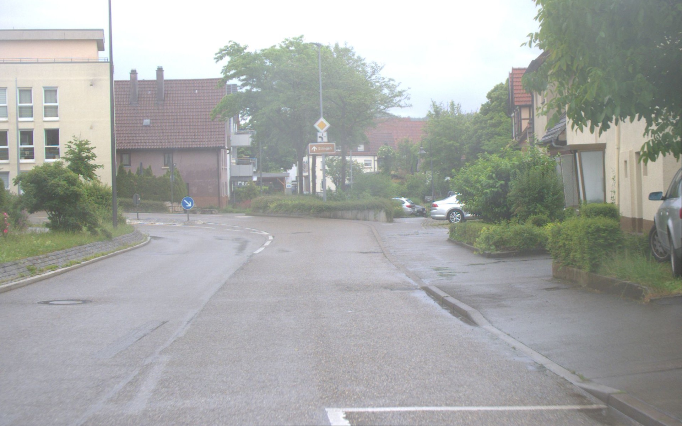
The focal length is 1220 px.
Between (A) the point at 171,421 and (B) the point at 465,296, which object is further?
(B) the point at 465,296

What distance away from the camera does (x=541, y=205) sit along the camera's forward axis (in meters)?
27.8

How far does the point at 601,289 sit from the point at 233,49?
171 ft

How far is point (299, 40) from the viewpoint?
65.4 metres

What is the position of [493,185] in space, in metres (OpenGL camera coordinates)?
(3.74, 0.55, -29.35)

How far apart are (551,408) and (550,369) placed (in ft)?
6.50

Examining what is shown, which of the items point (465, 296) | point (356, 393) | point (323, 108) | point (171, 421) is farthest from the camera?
point (323, 108)

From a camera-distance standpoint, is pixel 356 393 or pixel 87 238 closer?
pixel 356 393

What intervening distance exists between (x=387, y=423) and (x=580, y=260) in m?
10.2

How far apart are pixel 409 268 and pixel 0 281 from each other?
824cm

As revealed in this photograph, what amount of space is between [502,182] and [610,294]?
13241mm

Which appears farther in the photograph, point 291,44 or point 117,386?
point 291,44

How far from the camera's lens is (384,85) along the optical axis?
6048 centimetres

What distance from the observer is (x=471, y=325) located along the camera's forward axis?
1425 cm

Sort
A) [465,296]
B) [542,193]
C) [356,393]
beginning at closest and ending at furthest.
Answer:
[356,393] → [465,296] → [542,193]

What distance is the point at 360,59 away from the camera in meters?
71.4

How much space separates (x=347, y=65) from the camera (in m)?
61.7

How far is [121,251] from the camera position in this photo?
101ft

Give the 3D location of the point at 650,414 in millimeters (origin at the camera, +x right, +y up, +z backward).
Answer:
(2065, -1354, -8071)

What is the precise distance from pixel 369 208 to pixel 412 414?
50428 millimetres

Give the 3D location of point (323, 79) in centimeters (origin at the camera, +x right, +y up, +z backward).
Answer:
(-85, 700, -6619)

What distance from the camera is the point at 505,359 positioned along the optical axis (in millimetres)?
11215

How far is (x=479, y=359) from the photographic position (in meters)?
11.5
